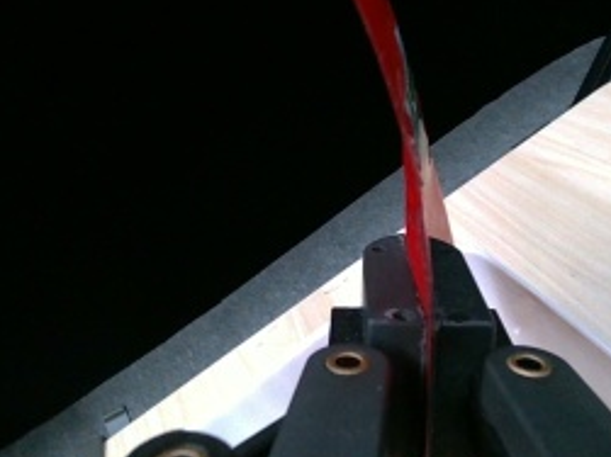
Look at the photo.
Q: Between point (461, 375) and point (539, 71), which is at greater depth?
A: point (539, 71)
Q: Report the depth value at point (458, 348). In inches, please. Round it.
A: about 3 in
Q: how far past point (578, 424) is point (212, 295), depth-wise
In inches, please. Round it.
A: about 44 in
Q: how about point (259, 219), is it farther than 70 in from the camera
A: no
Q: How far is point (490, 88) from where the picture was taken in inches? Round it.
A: about 48 in
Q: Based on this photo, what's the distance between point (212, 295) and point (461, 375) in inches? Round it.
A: about 45 in
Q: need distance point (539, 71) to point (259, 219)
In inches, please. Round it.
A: about 32 in
